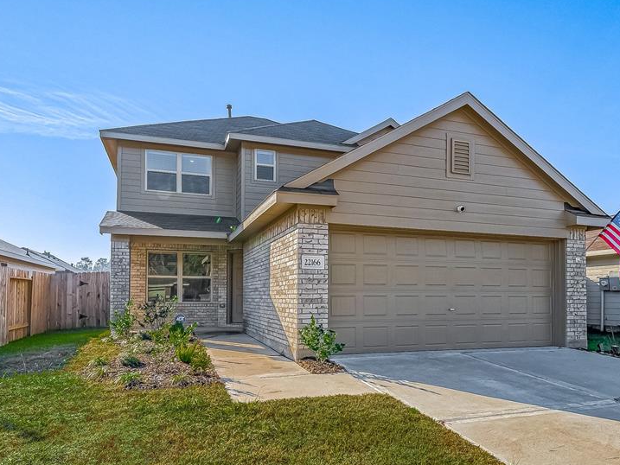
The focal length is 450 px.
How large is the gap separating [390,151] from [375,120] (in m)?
6.47

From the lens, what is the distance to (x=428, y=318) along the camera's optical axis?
8797 millimetres

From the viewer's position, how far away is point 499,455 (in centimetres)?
374

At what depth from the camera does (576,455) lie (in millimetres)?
3746

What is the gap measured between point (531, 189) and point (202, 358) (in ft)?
24.2

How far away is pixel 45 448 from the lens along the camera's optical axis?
13.5 ft

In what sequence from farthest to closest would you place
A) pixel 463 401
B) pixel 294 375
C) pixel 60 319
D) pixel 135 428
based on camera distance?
1. pixel 60 319
2. pixel 294 375
3. pixel 463 401
4. pixel 135 428

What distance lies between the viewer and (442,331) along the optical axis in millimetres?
8859

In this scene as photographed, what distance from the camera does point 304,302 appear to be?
7.72 m

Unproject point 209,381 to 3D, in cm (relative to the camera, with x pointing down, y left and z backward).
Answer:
(205, 136, -628)

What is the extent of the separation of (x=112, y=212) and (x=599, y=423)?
12475mm

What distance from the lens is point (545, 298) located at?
31.2ft

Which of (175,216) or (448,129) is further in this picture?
(175,216)

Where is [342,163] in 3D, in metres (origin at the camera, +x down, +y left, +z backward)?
(-1.25, -0.62, -8.20)

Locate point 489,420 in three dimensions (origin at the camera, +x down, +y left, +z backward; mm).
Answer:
(2018, -1931, -4642)

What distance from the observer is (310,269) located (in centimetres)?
779

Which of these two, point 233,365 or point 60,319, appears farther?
point 60,319

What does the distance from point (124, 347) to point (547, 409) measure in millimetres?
7681

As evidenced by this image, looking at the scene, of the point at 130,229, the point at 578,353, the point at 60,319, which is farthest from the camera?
the point at 60,319

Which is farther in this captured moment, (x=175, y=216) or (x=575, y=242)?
(x=175, y=216)

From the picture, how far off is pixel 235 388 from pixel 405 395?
86.5 inches

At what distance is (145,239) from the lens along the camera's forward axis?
12.8 metres

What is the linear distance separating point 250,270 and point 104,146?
20.4ft
